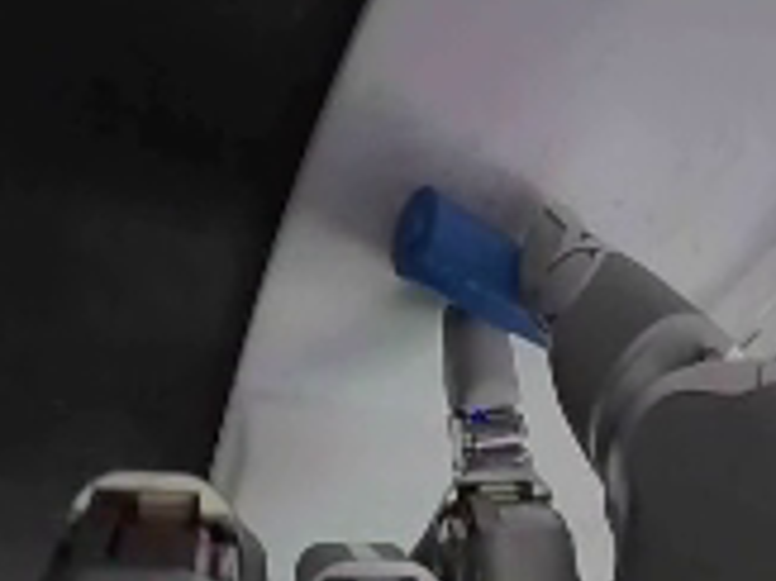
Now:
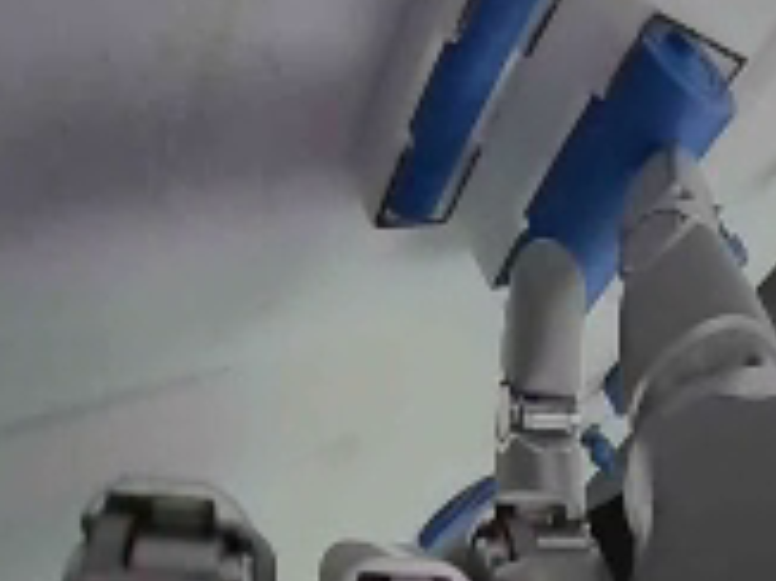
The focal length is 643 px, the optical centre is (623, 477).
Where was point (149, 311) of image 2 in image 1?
[537, 371]
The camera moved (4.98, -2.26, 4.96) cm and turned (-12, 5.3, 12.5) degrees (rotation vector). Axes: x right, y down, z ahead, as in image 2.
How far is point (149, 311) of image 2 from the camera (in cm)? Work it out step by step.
Match in image 1: (537, 371)
Lens distortion: too large to triangulate
Depth ~ 10.7 cm
